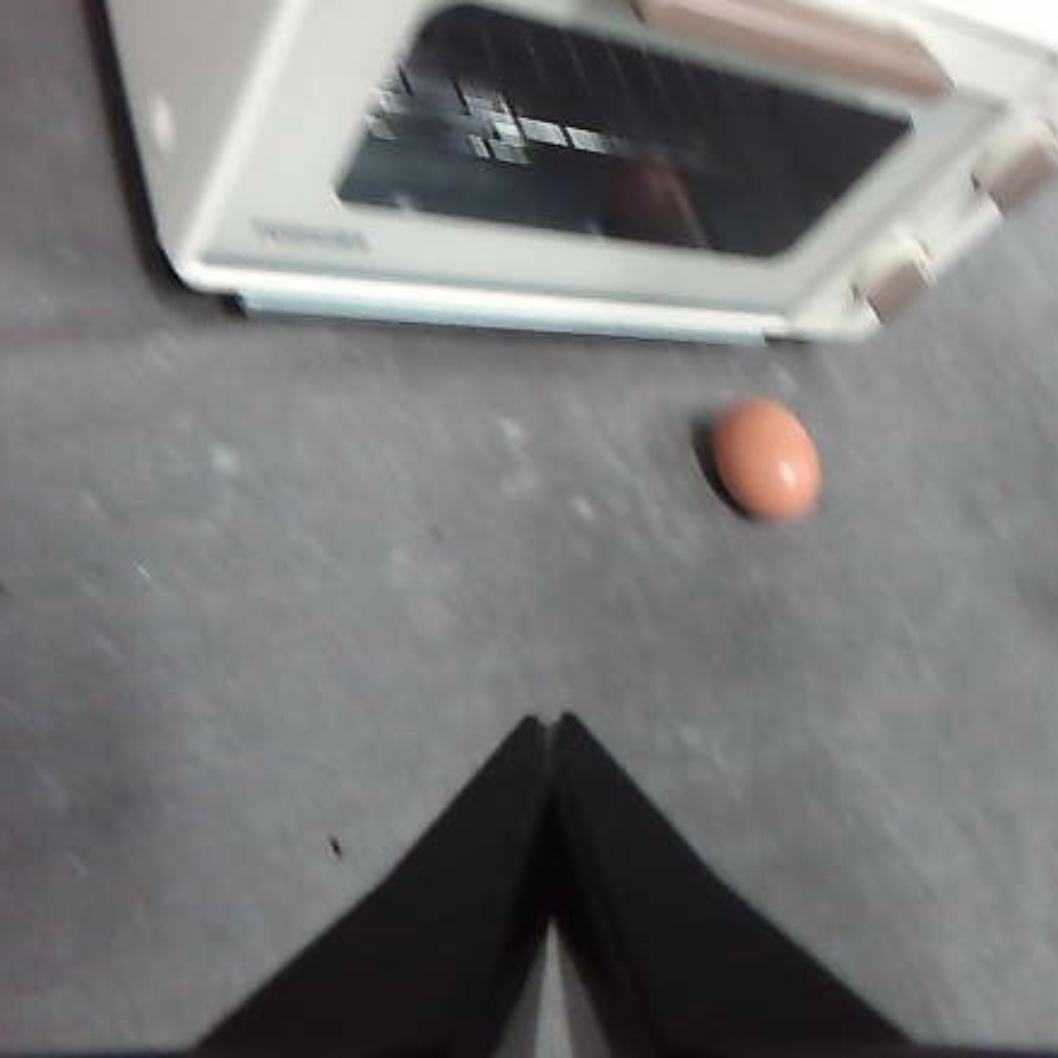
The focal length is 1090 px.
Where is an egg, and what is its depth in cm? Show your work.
Pixel: (765, 450)
Opposite edges: (767, 400), (767, 518)
Size in pixels = 518 - 400 = 118 px
Actual size ≈ 5.6 cm
Depth = focal length × actual size / size in pixels = 1090 × 5.6 / 118 = 51.7 cm
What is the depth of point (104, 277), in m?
0.392
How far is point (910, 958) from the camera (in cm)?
41.1
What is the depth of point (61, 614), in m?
0.320
